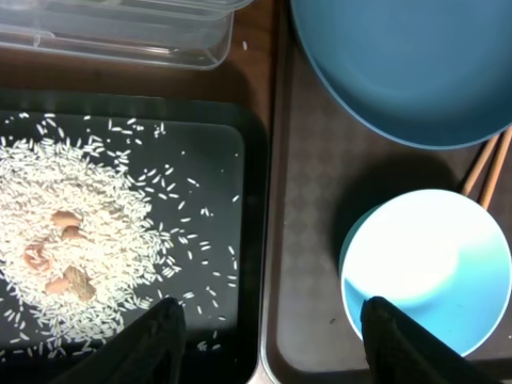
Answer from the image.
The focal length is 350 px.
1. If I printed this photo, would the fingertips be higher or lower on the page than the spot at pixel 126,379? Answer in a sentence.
The fingertips are higher in the photo.
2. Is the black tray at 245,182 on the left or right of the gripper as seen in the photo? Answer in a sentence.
Relative to the gripper, the black tray at 245,182 is on the left.
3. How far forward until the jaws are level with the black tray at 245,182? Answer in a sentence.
Along the tool axis, the black tray at 245,182 sits beyond the tool tip by 0.156 m.
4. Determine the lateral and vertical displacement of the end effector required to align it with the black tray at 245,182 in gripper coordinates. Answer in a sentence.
Aligning the claw with the black tray at 245,182 in gripper coordinates takes 0.017 m left and 0.031 m down.
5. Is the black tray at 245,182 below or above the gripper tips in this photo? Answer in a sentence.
The black tray at 245,182 appears above the gripper tips in the photo.
